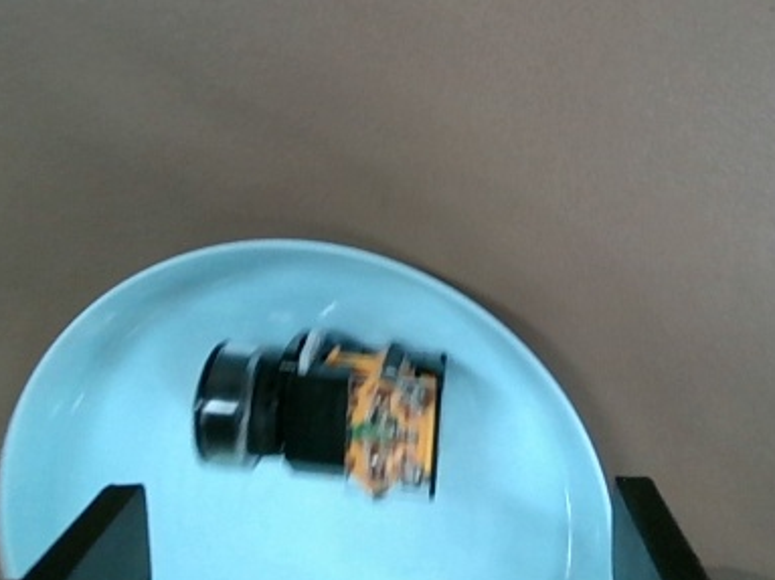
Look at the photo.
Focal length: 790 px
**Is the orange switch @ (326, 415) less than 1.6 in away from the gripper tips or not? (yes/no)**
no

